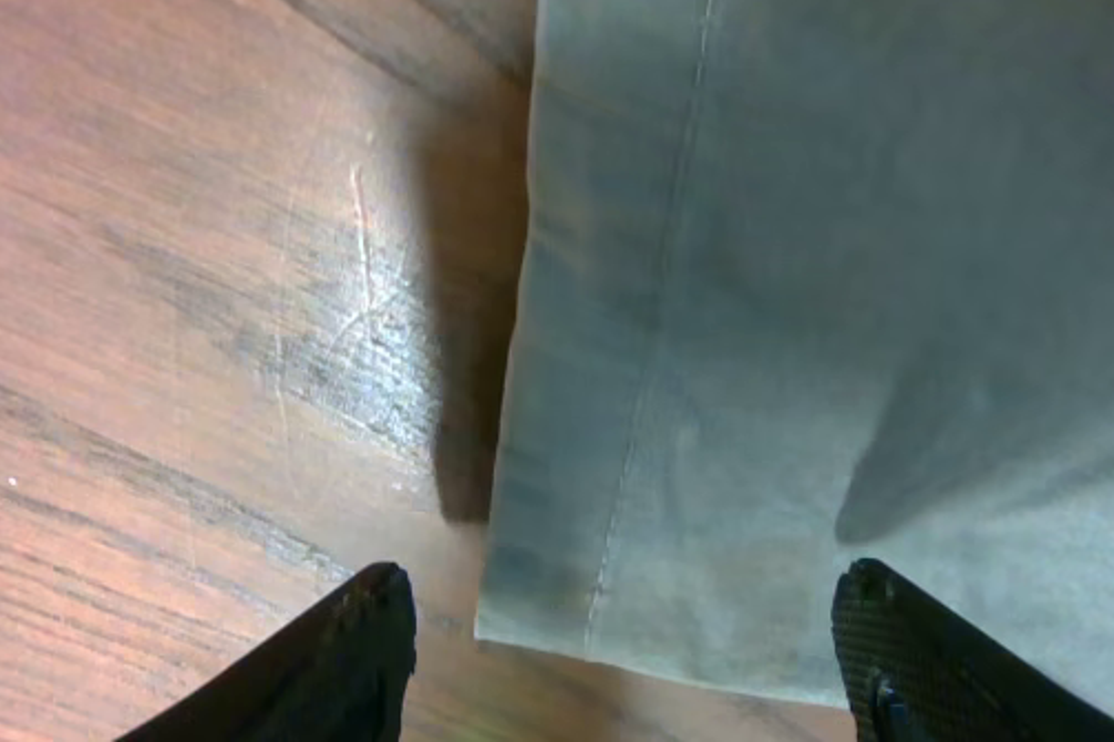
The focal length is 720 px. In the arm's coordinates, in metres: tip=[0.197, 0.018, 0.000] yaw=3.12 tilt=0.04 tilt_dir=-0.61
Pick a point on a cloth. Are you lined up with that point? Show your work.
Cloth: at (922, 322)
Spot straight below the gripper: (624, 522)
Error right in the image ≈ 0.038 m
Error up in the image ≈ 0.035 m
Image right, in the arm's axes = (cos(yaw), sin(yaw)) = (cos(3.12), sin(3.12)) = (-1.000, 0.022)
Image up, in the arm's axes = (-sin(yaw), cos(yaw)) = (-0.022, -1.000)
Move = error right × image right + error up × image up = 0.038 × (-1.000, 0.022) + 0.035 × (-0.022, -1.000) = (-0.039, -0.034) m
Target = tip + move = (0.197, 0.018) + (-0.039, -0.034) = (0.158, -0.016) m
Length of the move = √((-0.039)² + (-0.034)²) = 0.052 m
Lined up (within 0.02 m)? 0.052 ≥ 0.02, so no
